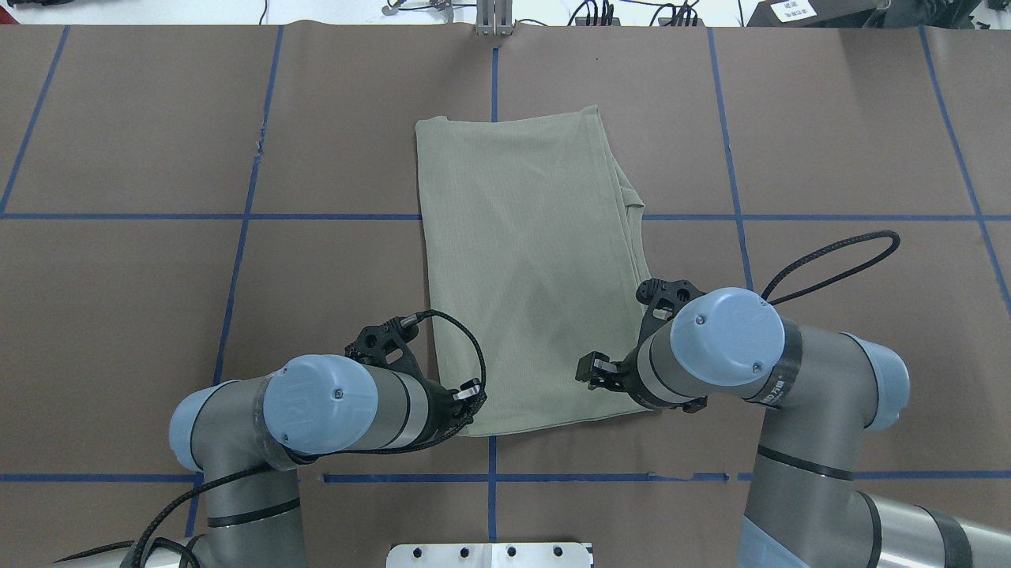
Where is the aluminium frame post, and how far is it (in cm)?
(494, 17), 99.1 cm
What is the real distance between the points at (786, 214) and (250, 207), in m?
0.872
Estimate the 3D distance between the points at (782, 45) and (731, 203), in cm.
36.3
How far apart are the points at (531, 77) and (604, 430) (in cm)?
62.8
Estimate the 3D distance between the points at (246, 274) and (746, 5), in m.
1.147
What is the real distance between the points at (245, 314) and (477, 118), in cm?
49.9
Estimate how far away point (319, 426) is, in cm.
41.5
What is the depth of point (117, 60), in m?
1.004
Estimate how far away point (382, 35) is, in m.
1.029
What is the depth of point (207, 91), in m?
0.981
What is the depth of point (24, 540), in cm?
71.6
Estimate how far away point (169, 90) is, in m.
0.981
